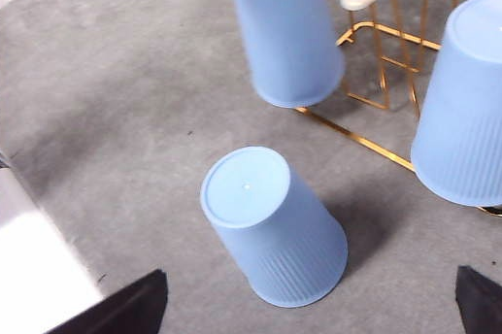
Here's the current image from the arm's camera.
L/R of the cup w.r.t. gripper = left
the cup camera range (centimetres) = 24.6
